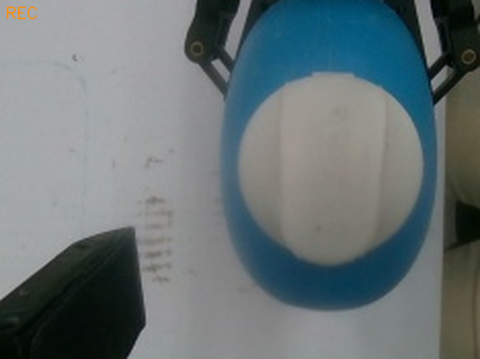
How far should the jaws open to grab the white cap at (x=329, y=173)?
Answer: 3.4 centimetres.
